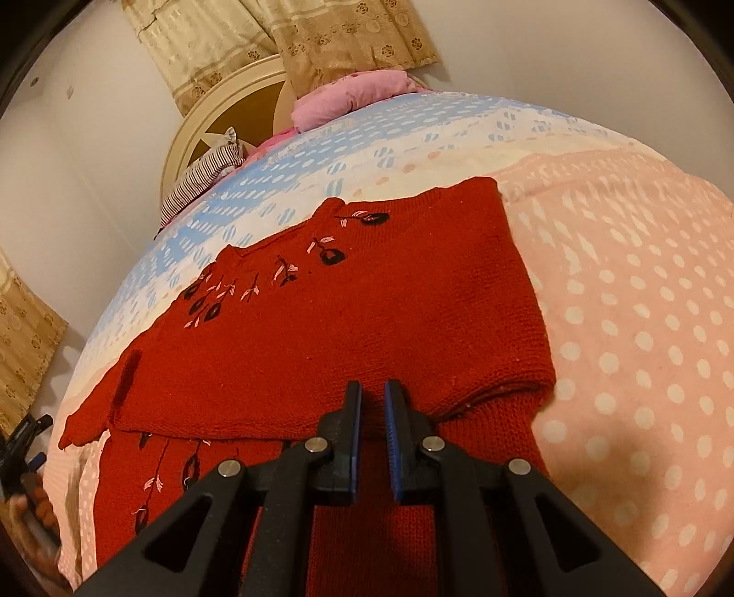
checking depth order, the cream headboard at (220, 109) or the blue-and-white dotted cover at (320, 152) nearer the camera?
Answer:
the blue-and-white dotted cover
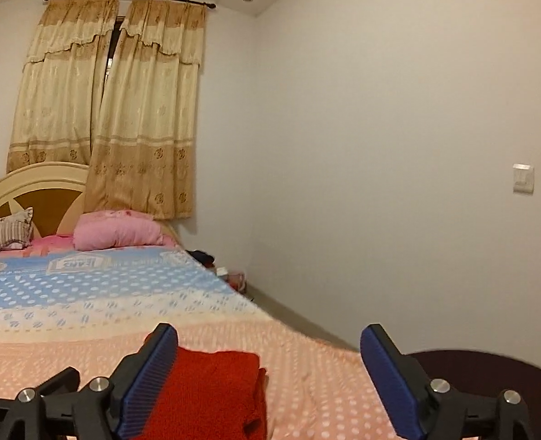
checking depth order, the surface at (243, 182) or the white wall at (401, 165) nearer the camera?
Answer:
the white wall at (401, 165)
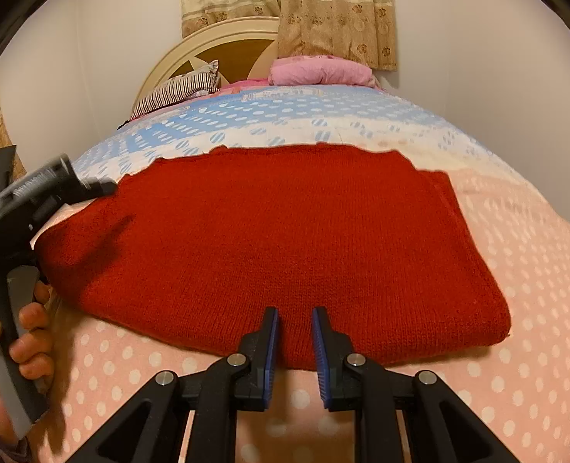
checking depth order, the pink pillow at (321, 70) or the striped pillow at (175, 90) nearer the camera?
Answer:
the pink pillow
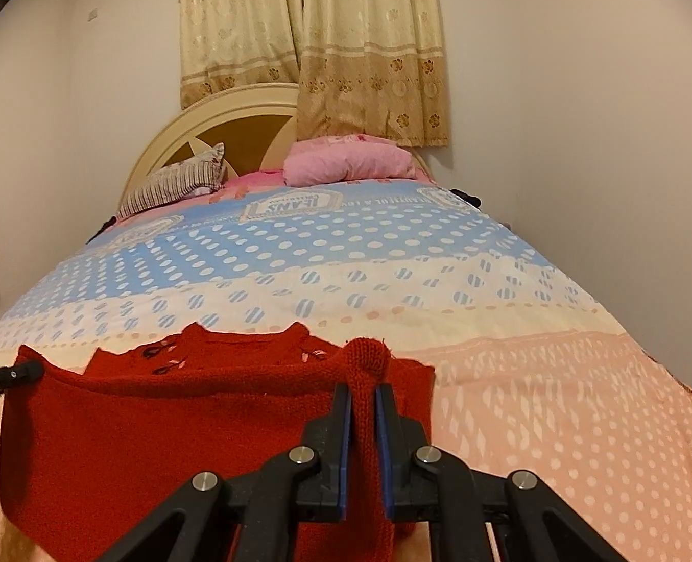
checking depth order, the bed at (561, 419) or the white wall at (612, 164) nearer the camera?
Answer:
the bed
